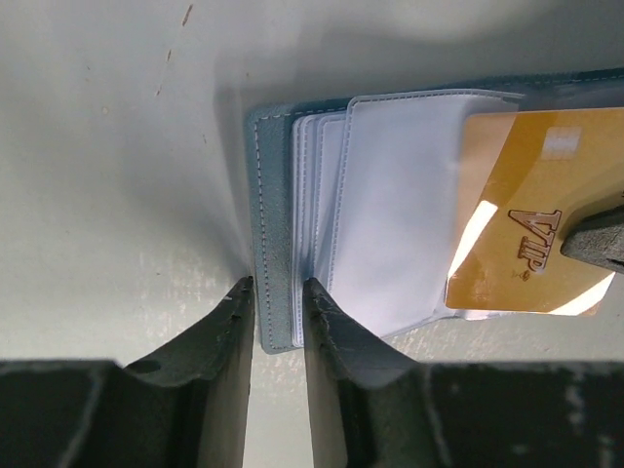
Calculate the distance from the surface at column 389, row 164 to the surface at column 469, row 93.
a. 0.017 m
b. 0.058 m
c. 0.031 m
c
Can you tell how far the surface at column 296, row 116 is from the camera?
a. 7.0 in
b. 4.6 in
b
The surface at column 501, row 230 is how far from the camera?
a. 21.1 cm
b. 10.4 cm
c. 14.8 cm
c
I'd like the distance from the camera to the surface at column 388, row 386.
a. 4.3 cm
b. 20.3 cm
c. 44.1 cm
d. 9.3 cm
a
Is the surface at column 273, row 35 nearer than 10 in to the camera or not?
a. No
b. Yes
b
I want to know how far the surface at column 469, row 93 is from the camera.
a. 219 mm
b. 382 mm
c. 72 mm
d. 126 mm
d
